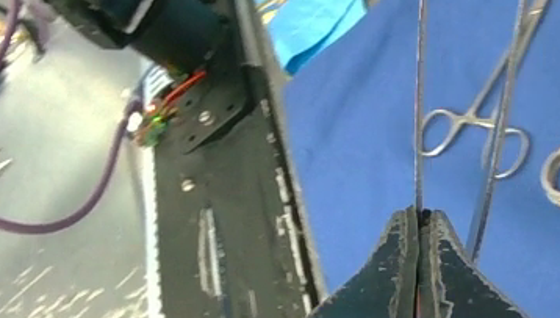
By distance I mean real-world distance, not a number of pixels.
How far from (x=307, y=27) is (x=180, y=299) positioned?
206mm

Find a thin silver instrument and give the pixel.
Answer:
(421, 35)

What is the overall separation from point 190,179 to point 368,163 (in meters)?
0.174

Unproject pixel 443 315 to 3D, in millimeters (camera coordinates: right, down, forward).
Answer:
(21, 20, 85)

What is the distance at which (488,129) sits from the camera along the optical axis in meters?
0.339

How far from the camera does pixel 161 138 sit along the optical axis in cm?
56.9

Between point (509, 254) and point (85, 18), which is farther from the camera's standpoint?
point (85, 18)

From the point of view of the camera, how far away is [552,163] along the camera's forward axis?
11.82 inches

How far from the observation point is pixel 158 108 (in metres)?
0.582

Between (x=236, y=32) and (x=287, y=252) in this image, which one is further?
(x=236, y=32)

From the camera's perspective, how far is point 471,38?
37.8 centimetres

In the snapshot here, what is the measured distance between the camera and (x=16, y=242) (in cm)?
66.9

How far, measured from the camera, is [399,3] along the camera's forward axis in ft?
1.411

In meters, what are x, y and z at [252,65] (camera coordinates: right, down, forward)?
(-0.018, -0.072, 0.531)

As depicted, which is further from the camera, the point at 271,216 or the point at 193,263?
the point at 193,263

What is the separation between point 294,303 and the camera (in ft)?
1.274

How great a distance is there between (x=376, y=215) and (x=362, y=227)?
10 millimetres

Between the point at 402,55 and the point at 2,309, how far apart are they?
41.6cm
